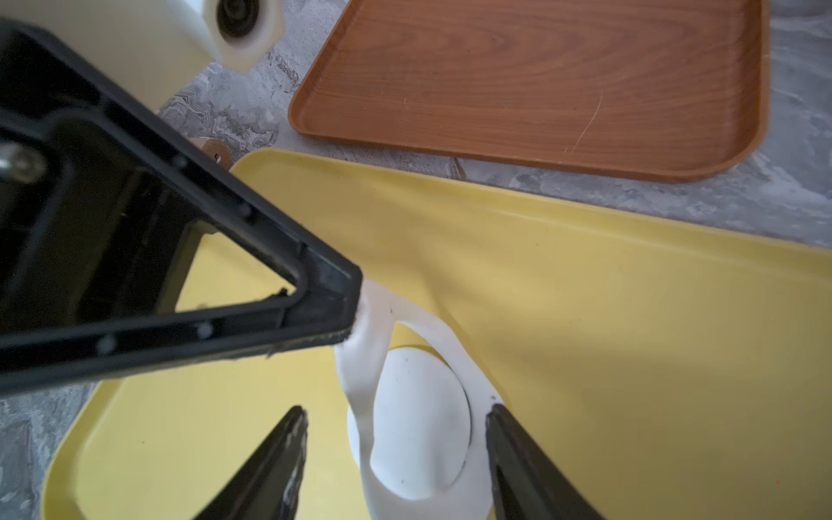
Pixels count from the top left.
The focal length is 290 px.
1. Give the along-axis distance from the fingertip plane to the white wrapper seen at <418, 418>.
35 mm.
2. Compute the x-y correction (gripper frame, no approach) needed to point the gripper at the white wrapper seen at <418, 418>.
9 mm to the right, then 46 mm down.
